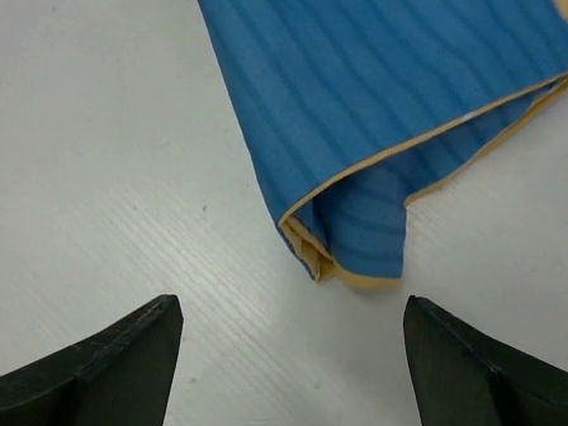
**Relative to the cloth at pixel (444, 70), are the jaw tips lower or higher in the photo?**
lower

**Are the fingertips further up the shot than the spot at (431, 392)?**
yes

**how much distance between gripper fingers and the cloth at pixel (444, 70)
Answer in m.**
0.119 m

